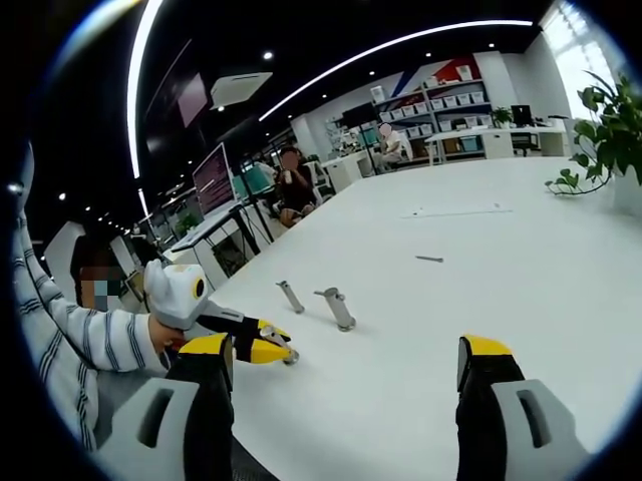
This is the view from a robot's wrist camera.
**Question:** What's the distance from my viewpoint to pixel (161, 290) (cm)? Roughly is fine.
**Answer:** approximately 17 cm

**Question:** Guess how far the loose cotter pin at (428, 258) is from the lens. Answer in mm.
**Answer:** approximately 346 mm

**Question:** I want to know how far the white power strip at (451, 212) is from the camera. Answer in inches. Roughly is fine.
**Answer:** approximately 18 in

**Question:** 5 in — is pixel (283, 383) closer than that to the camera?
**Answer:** nope

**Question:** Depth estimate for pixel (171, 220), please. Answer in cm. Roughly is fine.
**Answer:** approximately 396 cm

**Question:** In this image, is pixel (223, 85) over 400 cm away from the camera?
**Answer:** nope

